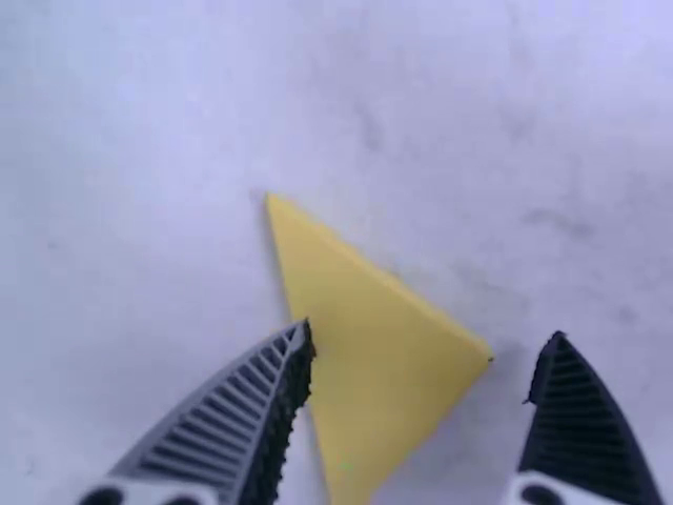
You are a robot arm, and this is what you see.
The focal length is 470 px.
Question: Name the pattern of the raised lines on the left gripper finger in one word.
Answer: Ridged

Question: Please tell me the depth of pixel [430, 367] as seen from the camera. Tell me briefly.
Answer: From the lens, pixel [430, 367] is about 12.3 centimeters away.

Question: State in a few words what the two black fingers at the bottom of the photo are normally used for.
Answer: Gripping and picking up objects

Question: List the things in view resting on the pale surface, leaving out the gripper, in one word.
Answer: Triangle

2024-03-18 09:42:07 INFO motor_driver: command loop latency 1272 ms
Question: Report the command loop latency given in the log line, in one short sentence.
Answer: The command loop latency was 1272 ms.

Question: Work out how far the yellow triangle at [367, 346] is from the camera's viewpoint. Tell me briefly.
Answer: In this image, the depth of the yellow triangle at [367, 346] is roughly 12.3 centimeters.

